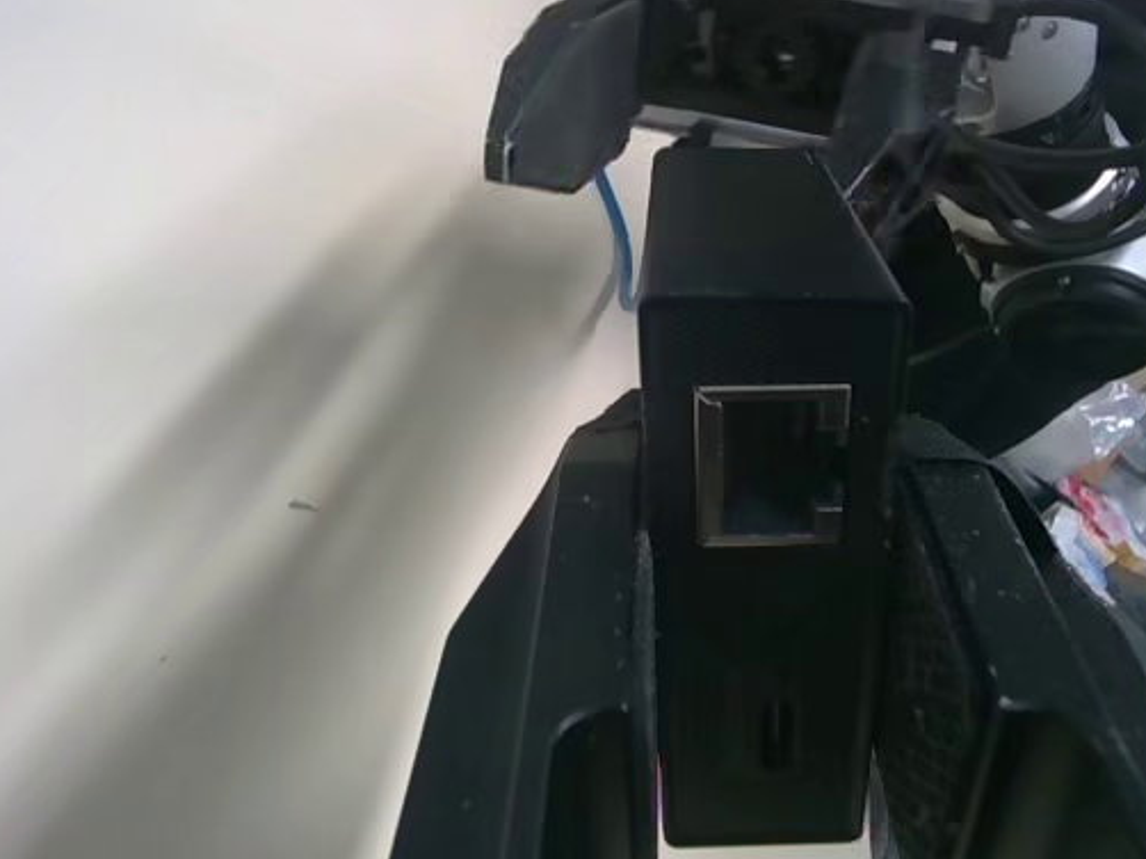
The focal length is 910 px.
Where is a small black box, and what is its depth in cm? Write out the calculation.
Position in the image: (772, 311)
Endpoints: (644, 496), (886, 496)
Size in the image = 886 - 644 = 242 px
Real size: about 1.9 cm
Distance from the camera = focal length * real size / size in the image = 910 * 1.9 / 242 = 7.1 cm
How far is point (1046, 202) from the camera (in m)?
0.321
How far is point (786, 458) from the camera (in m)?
0.072
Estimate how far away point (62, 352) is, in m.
0.198
